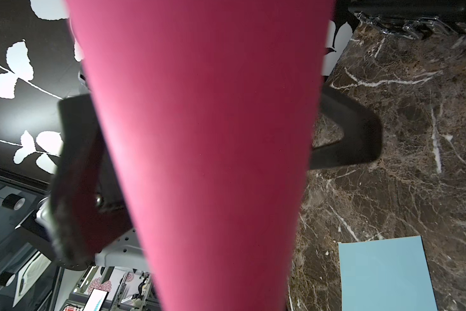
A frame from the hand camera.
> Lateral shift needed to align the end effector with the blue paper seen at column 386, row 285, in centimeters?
Something like 17.1 centimeters to the right.
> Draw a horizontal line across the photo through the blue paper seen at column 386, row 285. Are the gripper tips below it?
No.
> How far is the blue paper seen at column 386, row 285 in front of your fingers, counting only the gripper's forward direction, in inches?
Roughly 3.6 inches.
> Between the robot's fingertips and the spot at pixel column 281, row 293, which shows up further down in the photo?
In the photo, the spot at pixel column 281, row 293 appears further down.
